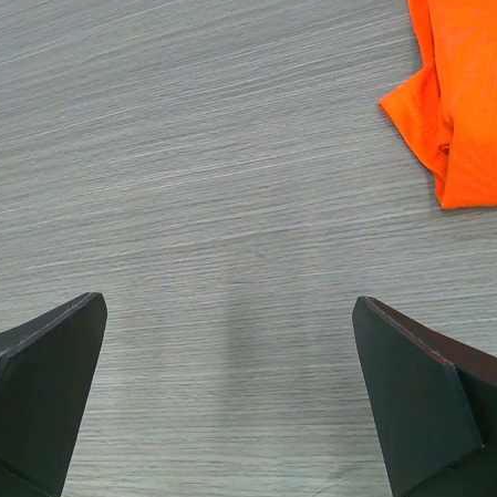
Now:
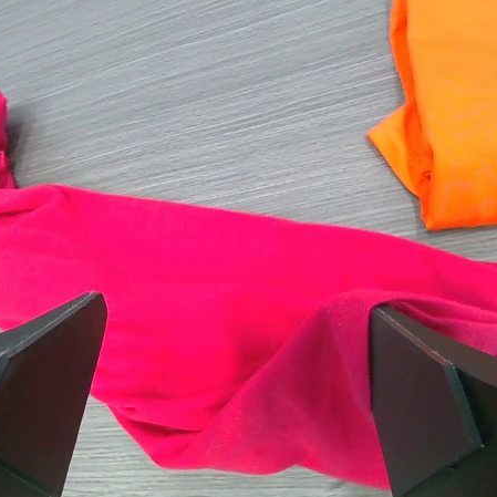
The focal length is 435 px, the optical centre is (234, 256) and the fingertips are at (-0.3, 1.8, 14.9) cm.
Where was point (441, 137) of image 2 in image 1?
[462, 106]
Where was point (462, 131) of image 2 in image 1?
[486, 99]
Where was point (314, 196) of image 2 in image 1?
[320, 169]
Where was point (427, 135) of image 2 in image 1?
[447, 104]
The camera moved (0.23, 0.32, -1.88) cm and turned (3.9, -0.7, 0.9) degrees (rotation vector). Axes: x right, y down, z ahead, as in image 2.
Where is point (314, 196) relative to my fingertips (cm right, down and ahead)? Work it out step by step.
Same point in image 1: (320, 169)
Lens distortion: small
Without the rotation = (320, 169) rotated by (-3.9, 0.7, -0.9) degrees = (323, 198)
Disparity in x = 323 - 314 = 9 px, too small to triangulate
Depth: about 29.6 cm
Right of the camera = (x - centre x) * depth / focal length = (314 - 234) * 29.6 / 435 = 5.4 cm
Down from the camera = (y - centre y) * depth / focal length = (196 - 256) * 29.6 / 435 = -4.1 cm
From the fingertips = (right, down, depth) - fingertips = (5.4, -4.1, 29.6) - (-0.3, 1.8, 14.9) = (5.7, -5.9, 14.7) cm
Would closing now pinch that exact spot? no
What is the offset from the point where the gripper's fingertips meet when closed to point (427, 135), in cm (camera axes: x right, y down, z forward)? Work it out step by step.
Same point in image 1: (447, 104)
Lens distortion: small
Without the rotation = (447, 104) rotated by (-3.9, 0.7, -0.9) degrees = (447, 132)
Disparity in x = 447 - 427 = 20 px
Pixels from centre = 447 - 234 = 213 px
Depth = (focal length * move right - pixels from centre * move ahead) / disparity = (435 * 0.23 - 213 * (-1.88)) / 20 = (100.05 - (-400.44)) / 20 = 500.49 / 20 = 25.0 cm
Right of the camera = (x - centre x) * depth / focal length = (427 - 234) * 25.0 / 435 = 11.1 cm
Down from the camera = (y - centre y) * depth / focal length = (135 - 256) * 25.0 / 435 = -7.0 cm
From the fingertips = (right, down, depth) - fingertips = (11.1, -7.0, 25.0) - (-0.3, 1.8, 14.9) = (11.4, -8.8, 10.1) cm
Would closing now pinch that exact spot? no
